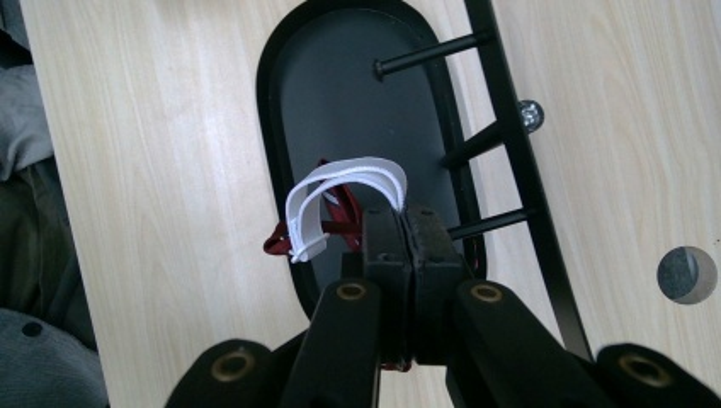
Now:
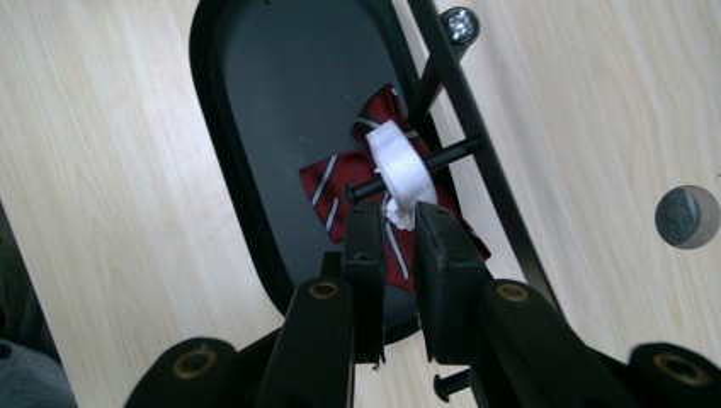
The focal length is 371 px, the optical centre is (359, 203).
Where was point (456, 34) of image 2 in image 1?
[526, 122]
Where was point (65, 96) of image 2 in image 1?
[134, 99]
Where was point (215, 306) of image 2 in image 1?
[246, 308]
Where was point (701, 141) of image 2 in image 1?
[704, 208]
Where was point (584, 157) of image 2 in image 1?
[598, 210]
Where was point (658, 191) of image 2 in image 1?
[663, 248]
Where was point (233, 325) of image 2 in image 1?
[261, 327]
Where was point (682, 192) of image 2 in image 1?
[684, 252]
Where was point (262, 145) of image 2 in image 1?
[309, 165]
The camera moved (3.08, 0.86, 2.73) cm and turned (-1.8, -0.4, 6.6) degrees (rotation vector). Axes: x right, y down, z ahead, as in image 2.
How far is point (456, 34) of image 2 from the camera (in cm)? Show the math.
In image 1: (526, 122)
Lens distortion: small
Without the rotation = (526, 122) rotated by (1.8, 0.4, -6.6) degrees = (519, 90)
Shift in x = 519 - 456 = 63 px
Pixels from centre = 519 - 359 = 160 px
Depth = (focal length * move right - pixels from centre * move ahead) / shift = (371 * 3.08 - 160 * 2.73) / 63 = (1142.68 - 436.8) / 63 = 705.88 / 63 = 11.2 cm
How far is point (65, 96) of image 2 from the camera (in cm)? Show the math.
In image 1: (134, 99)
Lens distortion: small
Without the rotation = (134, 99) rotated by (1.8, 0.4, -6.6) degrees = (125, 113)
Shift in x = 125 - 65 = 60 px
Pixels from centre = 125 - 359 = -234 px
Depth = (focal length * move right - pixels from centre * move ahead) / shift = (371 * 3.08 - (-234) * 2.73) / 60 = (1142.68 - (-638.82)) / 60 = 1781.5 / 60 = 29.7 cm
